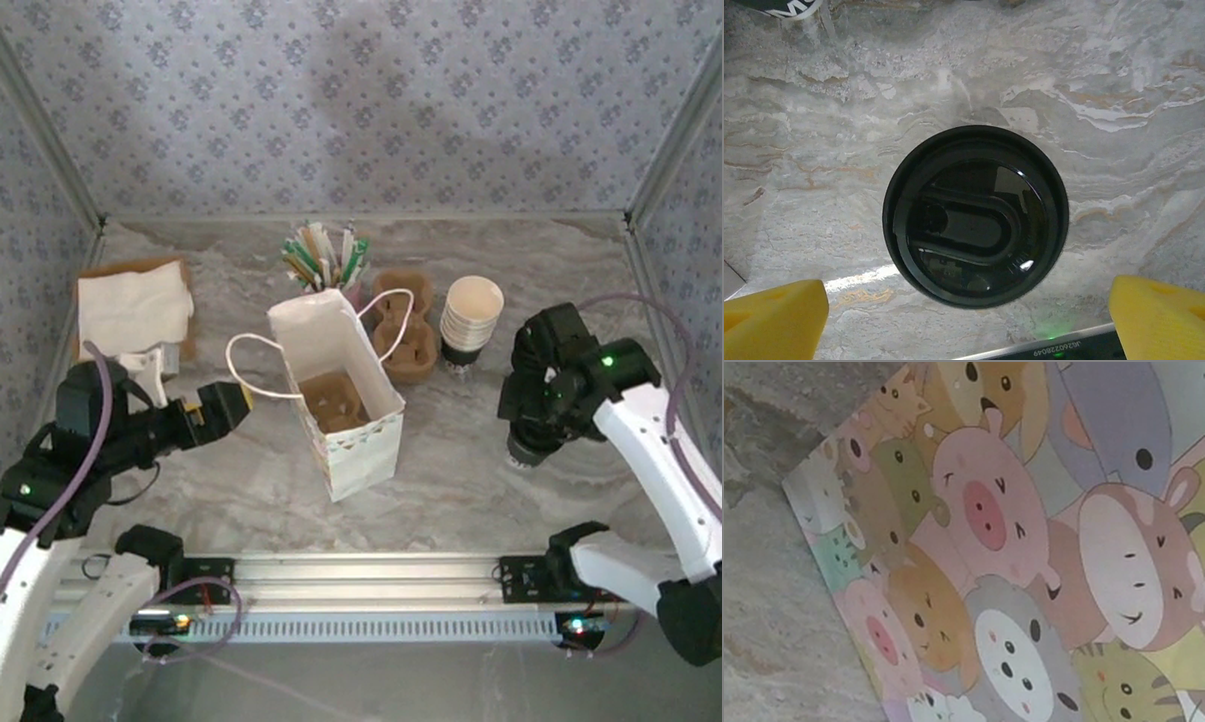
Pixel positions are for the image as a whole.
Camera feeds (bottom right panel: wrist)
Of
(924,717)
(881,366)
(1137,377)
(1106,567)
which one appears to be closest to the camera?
(1137,377)

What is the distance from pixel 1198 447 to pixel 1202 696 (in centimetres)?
7.9

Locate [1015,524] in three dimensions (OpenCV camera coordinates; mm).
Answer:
(18, -6, 213)

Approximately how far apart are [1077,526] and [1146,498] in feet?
0.096

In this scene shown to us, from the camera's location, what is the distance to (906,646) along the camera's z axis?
307 millimetres

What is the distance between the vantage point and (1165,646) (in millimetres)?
179

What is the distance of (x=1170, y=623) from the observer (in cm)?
17.5

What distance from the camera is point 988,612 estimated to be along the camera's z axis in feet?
0.797

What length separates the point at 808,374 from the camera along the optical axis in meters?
0.378

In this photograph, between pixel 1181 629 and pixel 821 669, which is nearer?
pixel 1181 629

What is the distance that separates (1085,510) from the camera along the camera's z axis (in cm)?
18.6

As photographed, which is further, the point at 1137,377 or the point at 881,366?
the point at 881,366

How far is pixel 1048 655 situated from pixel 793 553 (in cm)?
17.9

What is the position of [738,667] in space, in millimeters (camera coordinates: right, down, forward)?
(-112, 64, 318)

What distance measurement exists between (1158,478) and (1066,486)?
34 millimetres

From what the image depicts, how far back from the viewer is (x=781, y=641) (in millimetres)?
332

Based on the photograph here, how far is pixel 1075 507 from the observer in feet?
0.617
